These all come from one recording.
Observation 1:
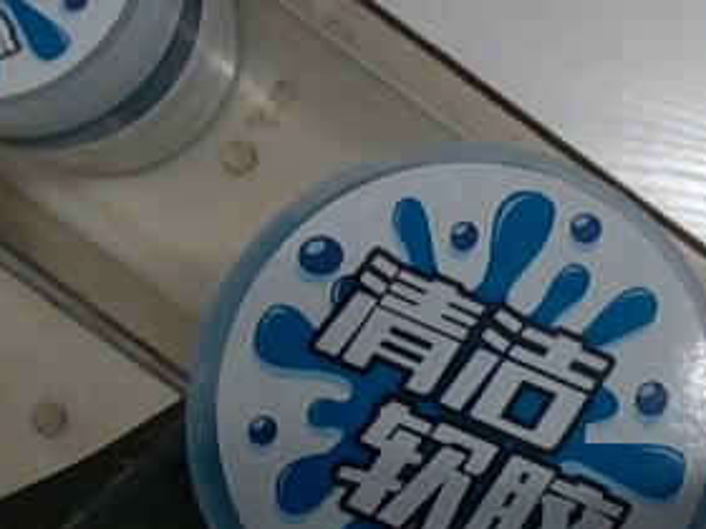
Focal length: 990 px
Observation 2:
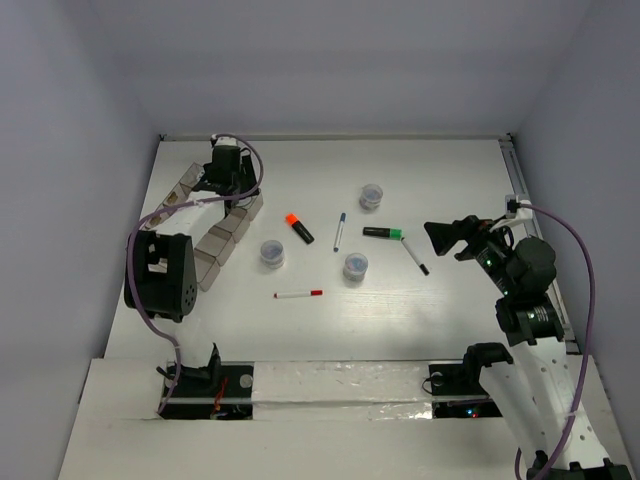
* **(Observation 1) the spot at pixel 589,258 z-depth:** 0.11 meters
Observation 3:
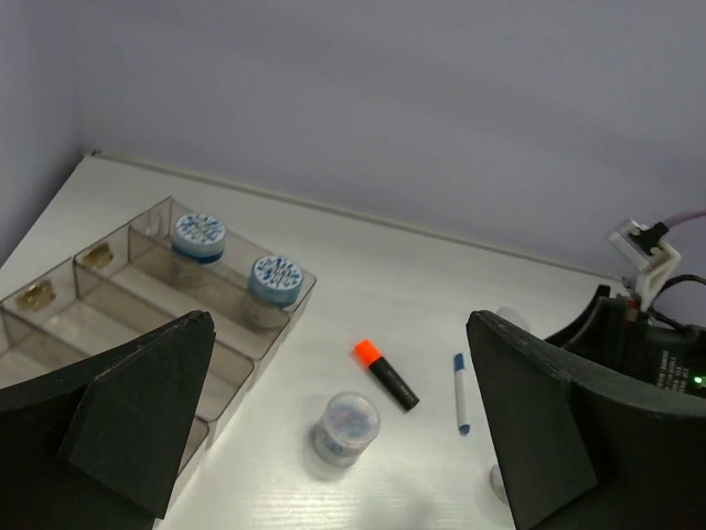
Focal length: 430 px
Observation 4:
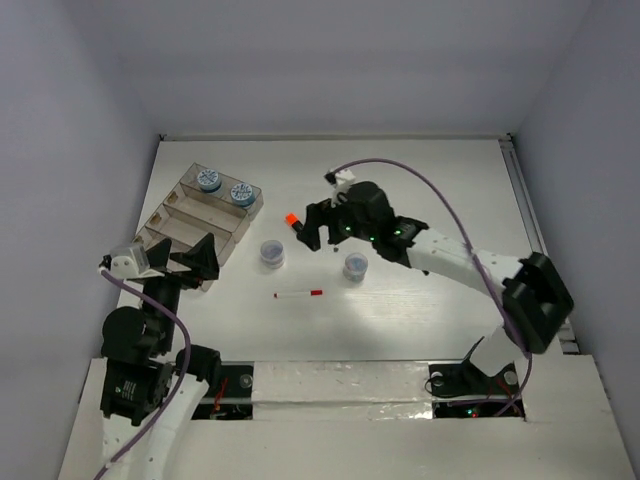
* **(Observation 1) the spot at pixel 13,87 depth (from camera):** 0.18 meters
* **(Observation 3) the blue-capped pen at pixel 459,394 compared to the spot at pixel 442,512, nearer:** the spot at pixel 442,512
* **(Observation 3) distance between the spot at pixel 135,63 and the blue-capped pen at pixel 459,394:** 0.66 meters
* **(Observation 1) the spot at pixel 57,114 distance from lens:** 0.19 meters
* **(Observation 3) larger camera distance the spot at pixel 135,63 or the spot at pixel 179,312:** the spot at pixel 135,63
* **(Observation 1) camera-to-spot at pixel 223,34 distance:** 0.23 meters
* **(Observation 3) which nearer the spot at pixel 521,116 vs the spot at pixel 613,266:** the spot at pixel 521,116
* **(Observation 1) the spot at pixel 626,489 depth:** 0.10 meters
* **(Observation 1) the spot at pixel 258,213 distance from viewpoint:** 0.25 meters
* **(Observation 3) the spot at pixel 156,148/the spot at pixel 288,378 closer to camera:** the spot at pixel 288,378
